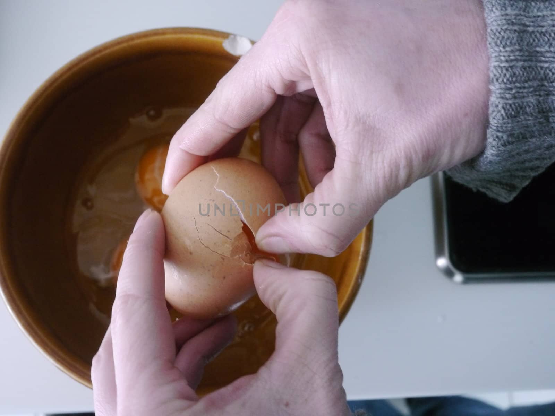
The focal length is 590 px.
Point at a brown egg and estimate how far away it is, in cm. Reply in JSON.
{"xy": [216, 234], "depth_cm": 20.2}
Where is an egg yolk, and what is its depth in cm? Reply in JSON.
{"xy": [152, 176], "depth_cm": 25.6}
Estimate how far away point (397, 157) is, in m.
0.182
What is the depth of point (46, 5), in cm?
26.0
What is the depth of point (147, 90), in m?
0.247
